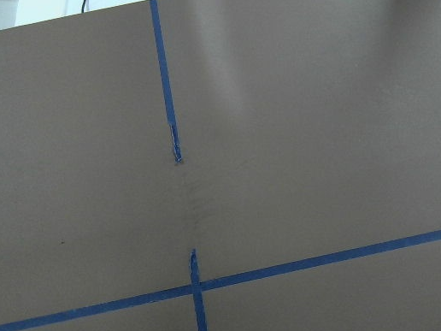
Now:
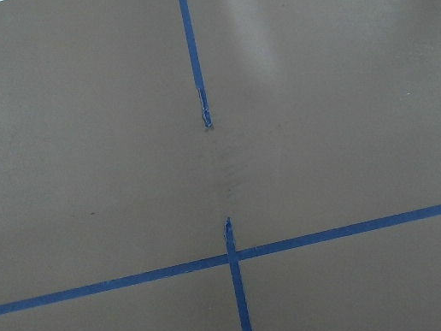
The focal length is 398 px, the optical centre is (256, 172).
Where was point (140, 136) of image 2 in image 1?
[112, 168]
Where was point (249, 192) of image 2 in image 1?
[215, 225]
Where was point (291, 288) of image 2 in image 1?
[250, 319]
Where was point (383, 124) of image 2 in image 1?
[342, 163]
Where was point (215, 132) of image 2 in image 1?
[184, 167]
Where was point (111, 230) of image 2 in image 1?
[80, 259]
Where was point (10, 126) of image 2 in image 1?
out of view
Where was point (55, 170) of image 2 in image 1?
[28, 199]
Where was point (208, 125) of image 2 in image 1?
[177, 159]
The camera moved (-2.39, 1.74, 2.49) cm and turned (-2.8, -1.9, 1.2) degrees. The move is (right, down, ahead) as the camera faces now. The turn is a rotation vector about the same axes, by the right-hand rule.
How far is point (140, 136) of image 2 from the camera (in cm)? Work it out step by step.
Same point in image 1: (112, 168)
Lens distortion: small
Without the rotation = (112, 168) rotated by (2.8, 1.9, -1.2) degrees = (126, 152)
Shift in y = 152 - 136 = 16 px
Pixels from centre = 152 - 172 = -20 px
Depth = (focal length * move down - pixels from centre * move ahead) / shift = (398 * 1.74 - (-20) * 2.49) / 16 = (692.52 - (-49.8)) / 16 = 742.32 / 16 = 46.4 cm
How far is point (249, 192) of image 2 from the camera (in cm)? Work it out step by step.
Same point in image 1: (215, 225)
Lens distortion: small
Without the rotation = (215, 225) rotated by (2.8, 1.9, -1.2) degrees = (229, 206)
Shift in x = 229 - 249 = -20 px
Pixels from centre = 229 - 256 = -27 px
Depth = (focal length * move right - pixels from centre * move ahead) / shift = (398 * (-2.39) - (-27) * 2.49) / (-20) = (-951.22 - (-67.23)) / (-20) = -883.99 / (-20) = 44.2 cm
